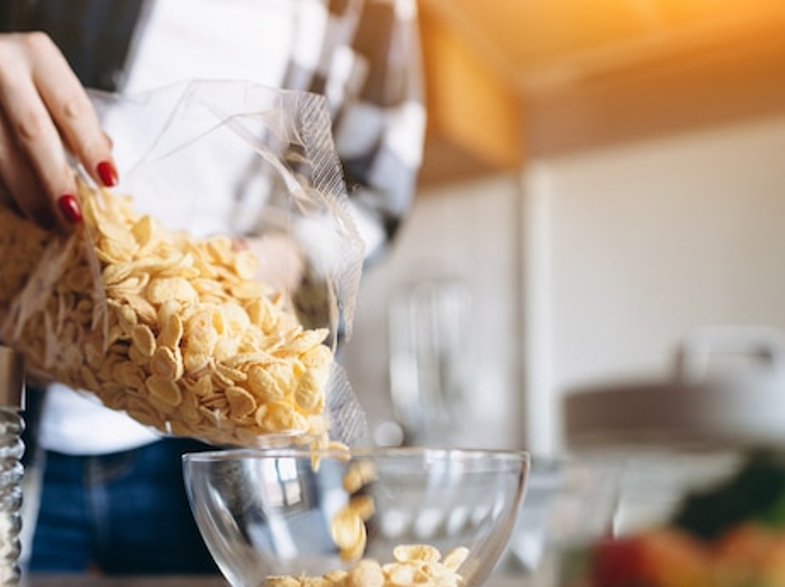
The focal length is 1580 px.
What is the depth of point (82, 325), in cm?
79.2
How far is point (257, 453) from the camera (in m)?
0.758
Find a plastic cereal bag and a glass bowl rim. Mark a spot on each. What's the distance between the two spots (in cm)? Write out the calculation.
Plastic cereal bag: pixel (193, 269), depth ~ 76.2 cm
Glass bowl rim: pixel (360, 453), depth ~ 74.7 cm
Difference across the image ~ 11.8 cm
Depth difference = 76.2 - 74.7 = 1.5 cm
Distance = sqrt(difference across the image**2 + depth difference**2) = sqrt(11.8**2 + 1.5**2) = 11.9 cm
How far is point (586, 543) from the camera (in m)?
0.564
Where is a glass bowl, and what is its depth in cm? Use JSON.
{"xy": [355, 533], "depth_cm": 78.6}
